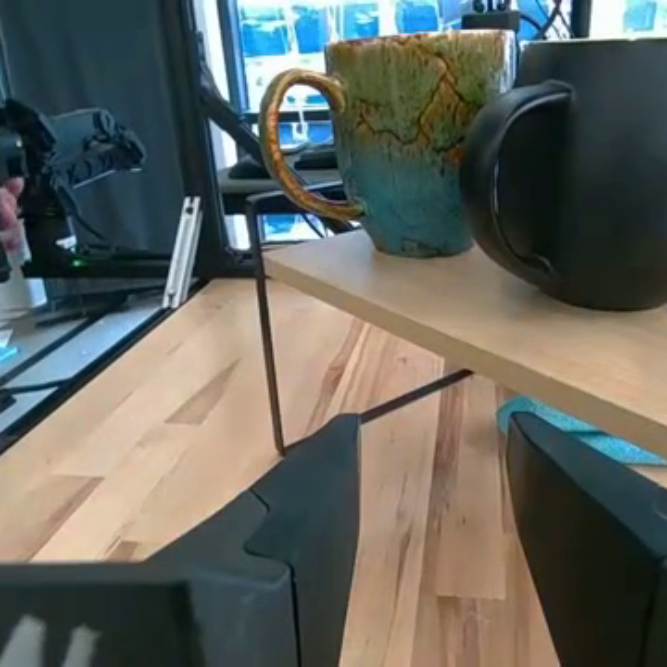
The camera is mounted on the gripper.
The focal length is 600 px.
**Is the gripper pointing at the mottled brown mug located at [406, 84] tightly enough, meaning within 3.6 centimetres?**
no

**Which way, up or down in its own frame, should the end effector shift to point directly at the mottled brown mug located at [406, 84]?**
up

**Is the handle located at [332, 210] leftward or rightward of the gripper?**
left

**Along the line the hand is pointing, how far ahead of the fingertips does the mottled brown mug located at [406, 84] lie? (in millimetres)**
207 millimetres

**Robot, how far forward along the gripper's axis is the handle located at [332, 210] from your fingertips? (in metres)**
0.23 metres

